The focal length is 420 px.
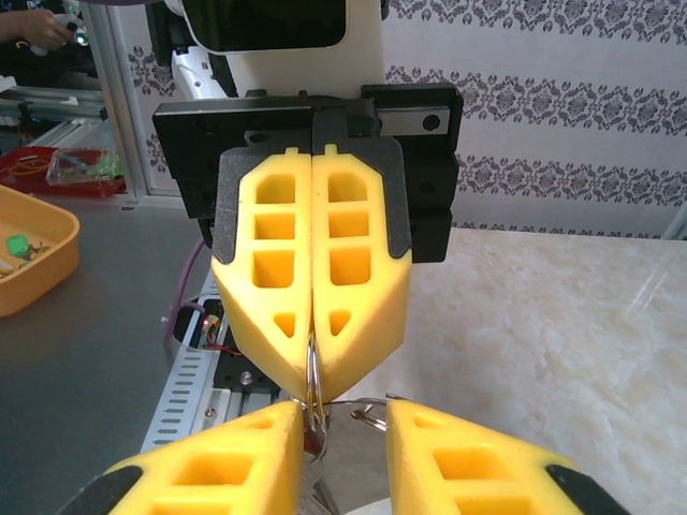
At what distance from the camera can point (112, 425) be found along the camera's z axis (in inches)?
15.55

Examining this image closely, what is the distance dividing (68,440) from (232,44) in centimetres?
40.4

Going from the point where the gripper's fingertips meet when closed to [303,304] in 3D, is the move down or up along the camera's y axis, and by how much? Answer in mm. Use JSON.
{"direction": "up", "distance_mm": 25}

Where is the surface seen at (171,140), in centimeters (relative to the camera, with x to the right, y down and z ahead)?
(-5.5, -3.9, 13.5)

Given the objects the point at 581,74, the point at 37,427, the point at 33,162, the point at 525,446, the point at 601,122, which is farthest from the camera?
the point at 33,162

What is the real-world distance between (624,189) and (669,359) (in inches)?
14.84

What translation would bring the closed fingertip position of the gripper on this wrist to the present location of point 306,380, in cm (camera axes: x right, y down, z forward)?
(-0.9, -0.9, 0.0)

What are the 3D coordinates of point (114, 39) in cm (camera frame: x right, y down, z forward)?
(-33.0, -32.1, 60.0)

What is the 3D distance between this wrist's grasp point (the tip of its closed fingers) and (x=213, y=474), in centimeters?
3.1

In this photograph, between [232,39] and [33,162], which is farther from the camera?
[33,162]

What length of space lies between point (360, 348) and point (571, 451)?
16.39 inches

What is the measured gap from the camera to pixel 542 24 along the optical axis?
60.5 centimetres

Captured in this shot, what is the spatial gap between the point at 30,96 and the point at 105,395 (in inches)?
38.09

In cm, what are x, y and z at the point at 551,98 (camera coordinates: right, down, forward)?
(33.2, -26.3, 67.0)

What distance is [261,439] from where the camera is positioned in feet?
0.239

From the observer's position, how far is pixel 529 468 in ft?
0.205

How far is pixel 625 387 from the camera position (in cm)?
47.9

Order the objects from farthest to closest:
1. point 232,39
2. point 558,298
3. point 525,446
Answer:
point 558,298
point 232,39
point 525,446

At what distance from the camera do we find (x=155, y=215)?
687 millimetres

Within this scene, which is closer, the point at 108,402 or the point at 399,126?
the point at 399,126

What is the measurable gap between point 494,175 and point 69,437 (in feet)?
2.330

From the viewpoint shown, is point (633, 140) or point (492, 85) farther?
point (633, 140)

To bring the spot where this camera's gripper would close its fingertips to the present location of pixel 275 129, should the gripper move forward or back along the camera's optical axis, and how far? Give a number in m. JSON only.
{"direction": "forward", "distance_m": 0.041}

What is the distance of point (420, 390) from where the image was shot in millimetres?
456

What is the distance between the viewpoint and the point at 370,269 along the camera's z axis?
0.104m

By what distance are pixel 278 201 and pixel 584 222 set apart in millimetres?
847

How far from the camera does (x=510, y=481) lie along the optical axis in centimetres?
6.0
